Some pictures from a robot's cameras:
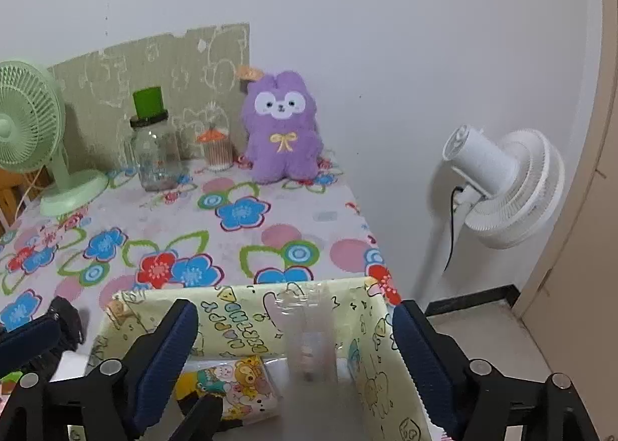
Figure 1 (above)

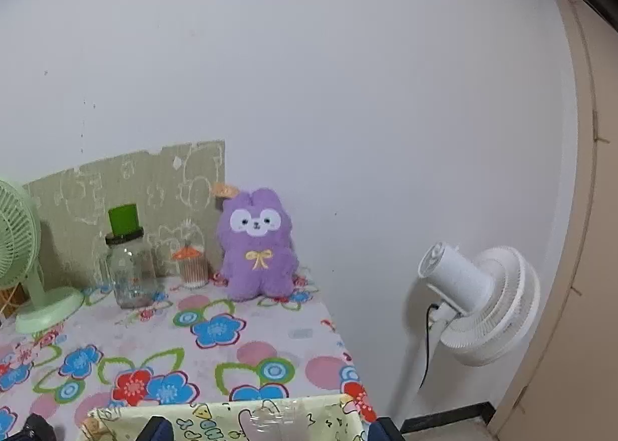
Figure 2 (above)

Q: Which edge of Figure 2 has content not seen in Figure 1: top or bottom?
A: Top
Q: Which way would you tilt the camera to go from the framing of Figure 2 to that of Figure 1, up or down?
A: Down
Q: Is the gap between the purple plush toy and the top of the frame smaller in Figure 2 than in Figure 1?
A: No
